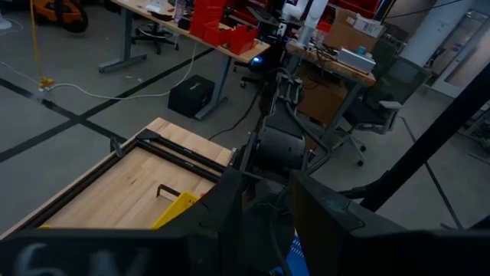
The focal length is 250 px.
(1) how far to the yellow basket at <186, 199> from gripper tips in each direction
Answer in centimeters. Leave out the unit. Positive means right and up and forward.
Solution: [-13.1, -22.2, 32.3]
